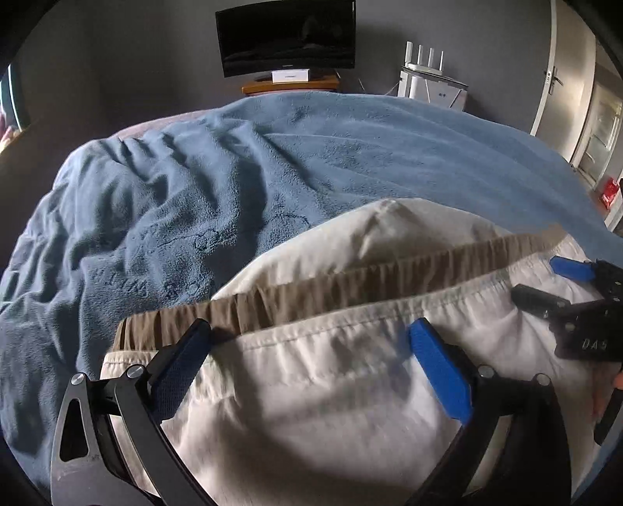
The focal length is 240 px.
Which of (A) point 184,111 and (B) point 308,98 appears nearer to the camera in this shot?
(B) point 308,98

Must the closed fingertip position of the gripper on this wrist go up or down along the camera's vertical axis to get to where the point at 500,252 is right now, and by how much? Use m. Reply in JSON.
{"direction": "up", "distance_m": 0.037}

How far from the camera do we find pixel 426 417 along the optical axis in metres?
0.086

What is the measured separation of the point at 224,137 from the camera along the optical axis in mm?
353

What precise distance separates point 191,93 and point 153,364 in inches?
64.35

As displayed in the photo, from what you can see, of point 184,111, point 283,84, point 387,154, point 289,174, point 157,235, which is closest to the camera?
point 157,235

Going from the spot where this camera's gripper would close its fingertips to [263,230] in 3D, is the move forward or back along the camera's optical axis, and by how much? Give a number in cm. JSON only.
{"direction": "forward", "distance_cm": 11.8}

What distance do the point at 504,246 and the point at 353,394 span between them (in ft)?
0.469

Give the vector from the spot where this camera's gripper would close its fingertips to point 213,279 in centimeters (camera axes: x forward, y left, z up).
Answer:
(8.0, 9.1, 1.2)

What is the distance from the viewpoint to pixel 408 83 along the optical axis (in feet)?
3.371

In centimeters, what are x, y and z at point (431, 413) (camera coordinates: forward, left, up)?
(8.7, -5.8, -7.7)

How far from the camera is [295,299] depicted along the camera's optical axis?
115 mm

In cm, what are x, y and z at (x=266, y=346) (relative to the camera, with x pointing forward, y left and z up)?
(10.8, 2.2, -4.4)

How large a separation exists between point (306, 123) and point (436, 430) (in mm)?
439

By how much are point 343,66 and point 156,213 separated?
1281 mm

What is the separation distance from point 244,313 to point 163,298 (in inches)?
5.54

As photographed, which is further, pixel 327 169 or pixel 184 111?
pixel 184 111

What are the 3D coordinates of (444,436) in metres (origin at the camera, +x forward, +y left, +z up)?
(0.080, -0.066, -0.090)

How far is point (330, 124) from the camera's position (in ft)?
1.220

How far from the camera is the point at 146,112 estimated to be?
112.0cm

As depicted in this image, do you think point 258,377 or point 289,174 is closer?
point 258,377

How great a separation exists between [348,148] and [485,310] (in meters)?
0.299

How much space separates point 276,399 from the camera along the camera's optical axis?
95mm

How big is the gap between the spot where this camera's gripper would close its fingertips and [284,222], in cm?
14.3

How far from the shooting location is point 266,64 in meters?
0.973

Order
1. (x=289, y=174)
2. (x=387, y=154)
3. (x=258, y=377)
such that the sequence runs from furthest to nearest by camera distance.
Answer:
(x=387, y=154) → (x=289, y=174) → (x=258, y=377)

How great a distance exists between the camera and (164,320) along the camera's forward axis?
0.111 metres
